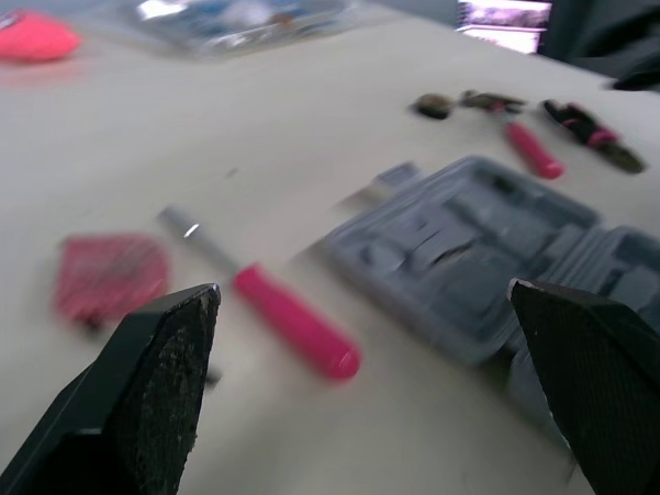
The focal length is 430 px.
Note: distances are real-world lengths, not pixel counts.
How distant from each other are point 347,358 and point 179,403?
0.442 ft

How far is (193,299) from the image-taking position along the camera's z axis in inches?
3.46

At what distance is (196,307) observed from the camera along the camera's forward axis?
3.47 inches

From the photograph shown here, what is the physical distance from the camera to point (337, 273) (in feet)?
0.849

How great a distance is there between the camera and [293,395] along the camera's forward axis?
19.3cm

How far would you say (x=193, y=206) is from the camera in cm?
29.4

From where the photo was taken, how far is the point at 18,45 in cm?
46.8

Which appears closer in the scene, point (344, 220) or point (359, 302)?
point (359, 302)

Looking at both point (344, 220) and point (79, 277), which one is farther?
point (344, 220)

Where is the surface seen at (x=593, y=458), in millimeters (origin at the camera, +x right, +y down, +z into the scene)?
(45, 36, 72)

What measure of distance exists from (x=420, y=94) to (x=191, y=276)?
0.395 m

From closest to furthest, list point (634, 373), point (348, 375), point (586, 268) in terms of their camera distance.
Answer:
point (634, 373)
point (348, 375)
point (586, 268)

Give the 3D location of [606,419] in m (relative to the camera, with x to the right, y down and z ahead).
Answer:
(0.045, 0.028, 0.069)

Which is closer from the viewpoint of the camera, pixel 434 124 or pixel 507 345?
pixel 507 345

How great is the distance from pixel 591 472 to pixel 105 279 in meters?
0.224

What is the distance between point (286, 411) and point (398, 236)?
139 millimetres

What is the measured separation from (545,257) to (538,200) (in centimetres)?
8.4

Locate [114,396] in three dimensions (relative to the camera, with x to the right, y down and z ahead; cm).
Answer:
(-2.9, 2.0, 5.7)

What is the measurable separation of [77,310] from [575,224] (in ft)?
1.066

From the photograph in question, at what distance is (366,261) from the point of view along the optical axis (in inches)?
10.22

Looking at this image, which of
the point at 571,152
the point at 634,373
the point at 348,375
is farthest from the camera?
the point at 571,152

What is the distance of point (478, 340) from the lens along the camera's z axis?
222 mm

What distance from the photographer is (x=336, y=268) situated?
26.2 centimetres
